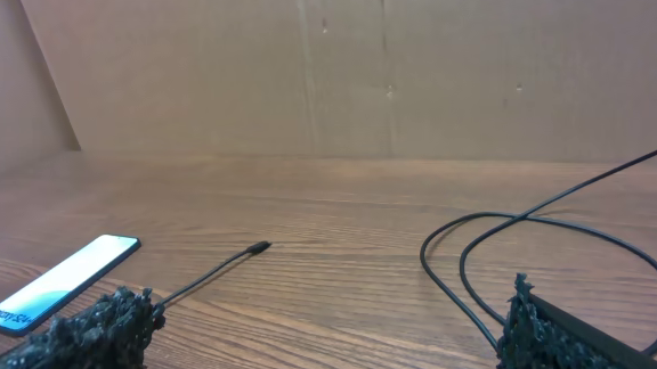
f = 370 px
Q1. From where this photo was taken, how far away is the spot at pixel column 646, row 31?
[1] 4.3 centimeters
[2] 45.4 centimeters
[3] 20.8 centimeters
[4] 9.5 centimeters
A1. 2

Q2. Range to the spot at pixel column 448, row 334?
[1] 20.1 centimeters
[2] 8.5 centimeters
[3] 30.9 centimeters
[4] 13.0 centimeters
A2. 3

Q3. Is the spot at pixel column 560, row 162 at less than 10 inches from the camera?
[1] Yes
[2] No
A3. 2

